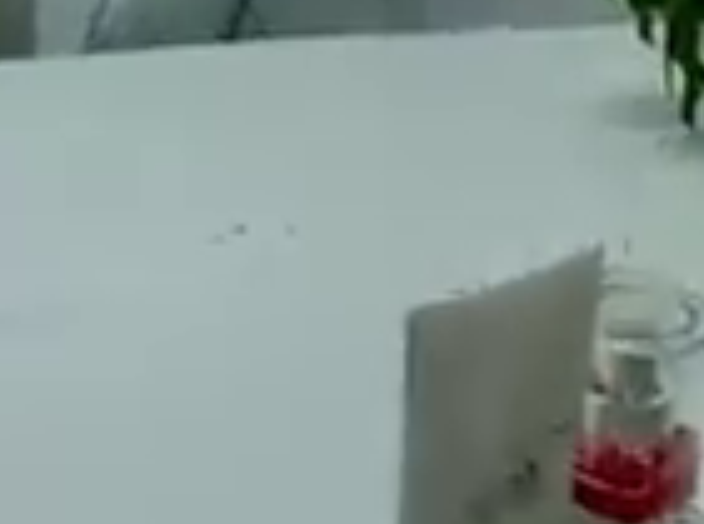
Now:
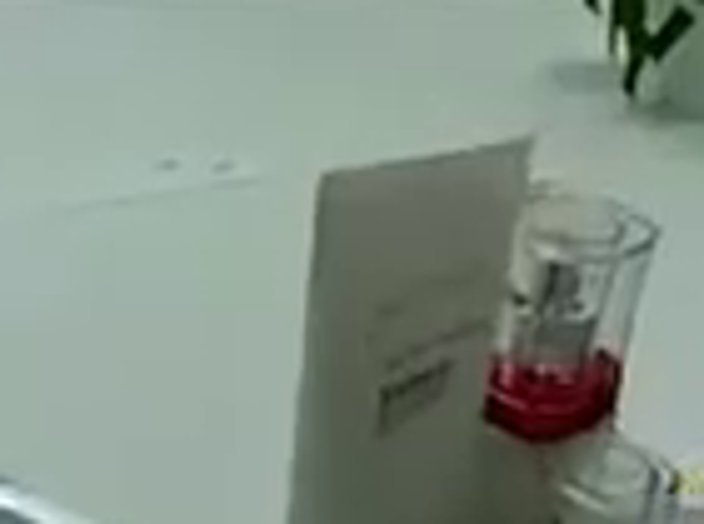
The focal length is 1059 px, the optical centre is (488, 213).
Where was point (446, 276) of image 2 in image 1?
[532, 385]
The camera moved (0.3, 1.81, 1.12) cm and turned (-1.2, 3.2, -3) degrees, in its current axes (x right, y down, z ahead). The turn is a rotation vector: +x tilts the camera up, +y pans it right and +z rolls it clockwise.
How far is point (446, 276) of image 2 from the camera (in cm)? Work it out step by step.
In image 1: (532, 385)
Lens distortion: small
Corrected for the turn = (532, 385) rotated by (1.2, -3.2, 3) degrees = (464, 363)
Shift in y = 363 - 276 = 87 px
Pixels from centre = 363 - 213 = 150 px
Depth = (focal length * move down - pixels from centre * move ahead) / shift = (1059 * 1.81 - 150 * 1.12) / 87 = (1916.79 - 168) / 87 = 1748.79 / 87 = 20.1 cm
